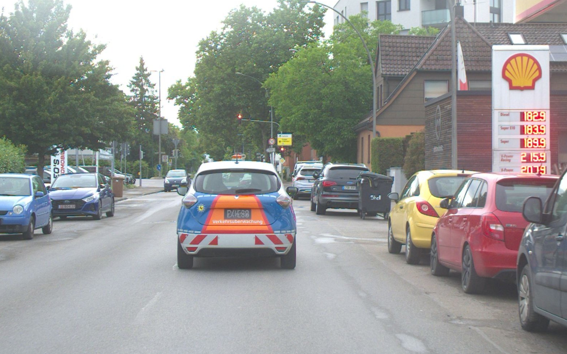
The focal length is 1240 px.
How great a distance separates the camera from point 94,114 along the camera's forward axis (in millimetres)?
50111

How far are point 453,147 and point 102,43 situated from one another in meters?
16.2

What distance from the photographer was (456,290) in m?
15.2

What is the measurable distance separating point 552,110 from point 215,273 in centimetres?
2251

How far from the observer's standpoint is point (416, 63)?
65.5 meters

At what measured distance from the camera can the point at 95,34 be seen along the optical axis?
5108cm

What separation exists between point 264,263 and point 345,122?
54622 mm

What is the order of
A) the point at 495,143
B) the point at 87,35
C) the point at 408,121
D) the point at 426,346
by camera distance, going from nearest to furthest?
1. the point at 426,346
2. the point at 495,143
3. the point at 87,35
4. the point at 408,121

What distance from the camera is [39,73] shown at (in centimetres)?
4888

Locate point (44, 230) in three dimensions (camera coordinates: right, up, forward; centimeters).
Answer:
(-526, -117, 2717)

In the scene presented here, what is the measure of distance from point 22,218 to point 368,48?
48.3 m

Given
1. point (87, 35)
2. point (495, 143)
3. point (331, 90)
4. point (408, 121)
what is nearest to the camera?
point (495, 143)

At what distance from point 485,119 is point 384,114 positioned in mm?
21969

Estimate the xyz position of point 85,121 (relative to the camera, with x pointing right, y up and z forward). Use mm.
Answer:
(-8041, 2223, 50082)

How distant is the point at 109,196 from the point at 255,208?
21.3 metres

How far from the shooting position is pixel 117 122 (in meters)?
52.9

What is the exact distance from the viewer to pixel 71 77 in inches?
1950

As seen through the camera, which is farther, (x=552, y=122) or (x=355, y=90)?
(x=355, y=90)

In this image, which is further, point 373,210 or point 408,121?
point 408,121

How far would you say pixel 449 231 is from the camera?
662 inches

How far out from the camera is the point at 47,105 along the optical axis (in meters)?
50.1

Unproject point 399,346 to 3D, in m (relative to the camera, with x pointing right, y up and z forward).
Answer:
(1.00, -1.45, 10.68)

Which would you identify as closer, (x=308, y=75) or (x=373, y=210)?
(x=373, y=210)
